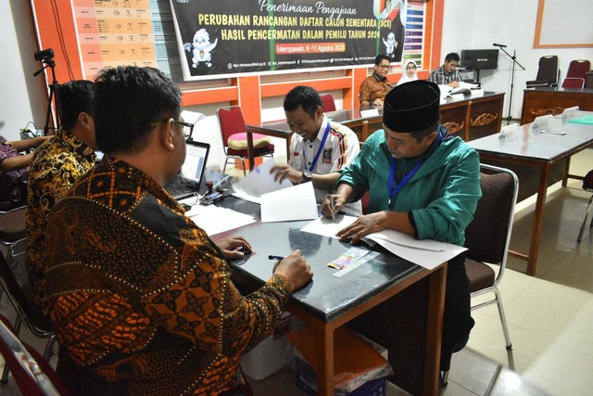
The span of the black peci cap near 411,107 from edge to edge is 21 cm.
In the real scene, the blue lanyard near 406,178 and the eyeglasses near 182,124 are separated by 89 cm, point to point.
